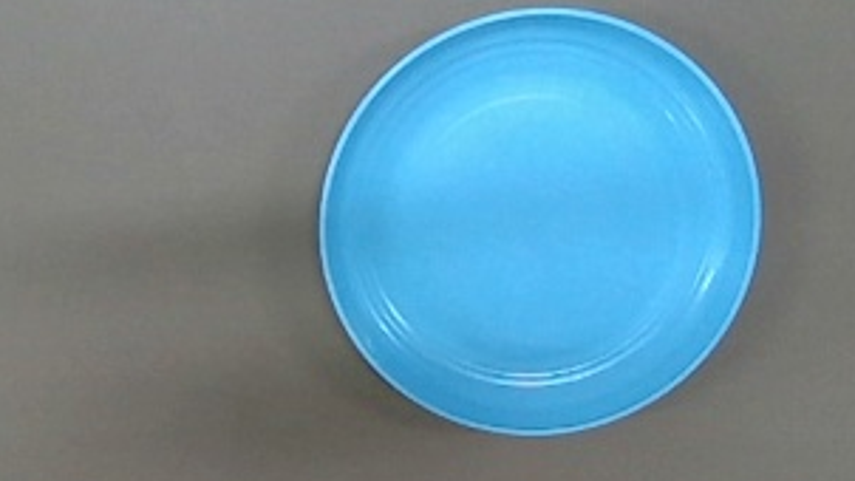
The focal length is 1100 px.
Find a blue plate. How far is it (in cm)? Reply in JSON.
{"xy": [542, 216], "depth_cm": 51.2}
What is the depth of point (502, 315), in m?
0.53
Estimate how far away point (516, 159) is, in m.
0.51
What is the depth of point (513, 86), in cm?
49.7
